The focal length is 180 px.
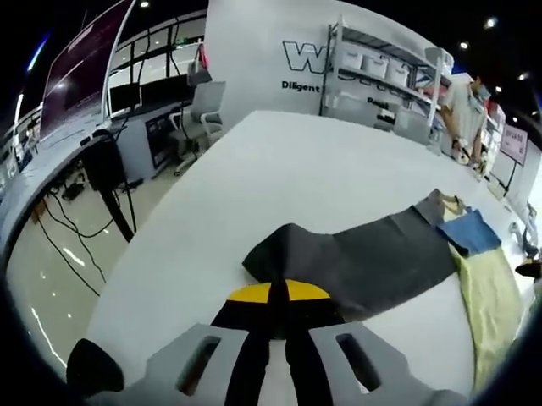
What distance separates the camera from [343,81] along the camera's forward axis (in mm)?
2045

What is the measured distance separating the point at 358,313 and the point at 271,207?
0.169 m

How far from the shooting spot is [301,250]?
14.7cm

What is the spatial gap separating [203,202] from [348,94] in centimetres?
233.6

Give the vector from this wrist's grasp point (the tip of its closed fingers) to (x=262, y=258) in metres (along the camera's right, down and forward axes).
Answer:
(-0.008, -0.005, 0.019)

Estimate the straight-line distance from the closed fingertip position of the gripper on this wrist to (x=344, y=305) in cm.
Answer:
7.7

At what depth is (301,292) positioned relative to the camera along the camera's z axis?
90 millimetres

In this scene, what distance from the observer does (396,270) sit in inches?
6.44

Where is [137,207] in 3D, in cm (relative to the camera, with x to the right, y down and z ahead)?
(-125.8, 4.6, 129.2)

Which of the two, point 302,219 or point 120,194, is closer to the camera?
point 302,219

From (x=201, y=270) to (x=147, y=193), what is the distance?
1789 mm

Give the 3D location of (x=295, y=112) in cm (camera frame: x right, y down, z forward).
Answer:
(28.6, -131.4, 237.2)

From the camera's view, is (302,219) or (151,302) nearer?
(151,302)

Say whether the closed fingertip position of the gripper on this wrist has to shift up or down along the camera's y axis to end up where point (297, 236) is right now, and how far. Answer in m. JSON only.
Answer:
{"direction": "up", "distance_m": 0.021}

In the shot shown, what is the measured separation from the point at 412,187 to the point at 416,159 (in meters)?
0.332

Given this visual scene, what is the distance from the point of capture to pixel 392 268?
0.165 meters

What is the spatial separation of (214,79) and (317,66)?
1.437m

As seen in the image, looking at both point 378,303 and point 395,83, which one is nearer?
point 378,303

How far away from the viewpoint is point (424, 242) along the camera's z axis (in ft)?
0.635

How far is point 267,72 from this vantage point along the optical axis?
201.4 centimetres

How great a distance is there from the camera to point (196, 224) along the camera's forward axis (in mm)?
208

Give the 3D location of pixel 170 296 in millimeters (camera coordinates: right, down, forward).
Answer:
(-98, 88, 130)

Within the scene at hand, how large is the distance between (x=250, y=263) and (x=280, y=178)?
189mm

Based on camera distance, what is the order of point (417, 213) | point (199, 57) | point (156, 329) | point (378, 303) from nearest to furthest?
point (156, 329), point (378, 303), point (417, 213), point (199, 57)

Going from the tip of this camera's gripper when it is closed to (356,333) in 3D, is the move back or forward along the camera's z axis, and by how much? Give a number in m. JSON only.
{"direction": "back", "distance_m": 0.075}

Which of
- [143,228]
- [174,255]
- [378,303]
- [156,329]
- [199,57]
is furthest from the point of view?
[199,57]

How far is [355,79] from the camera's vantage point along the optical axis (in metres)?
1.993
